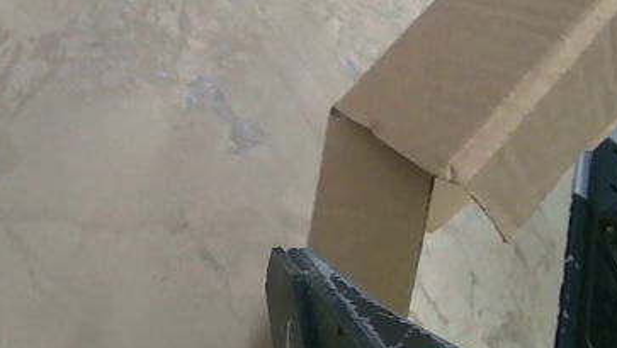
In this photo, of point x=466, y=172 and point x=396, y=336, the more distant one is point x=466, y=172.
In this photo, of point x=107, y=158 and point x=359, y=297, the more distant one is point x=107, y=158.
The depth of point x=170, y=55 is 42 centimetres.
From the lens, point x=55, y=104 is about 36 centimetres away.
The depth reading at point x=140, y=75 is 40 centimetres.
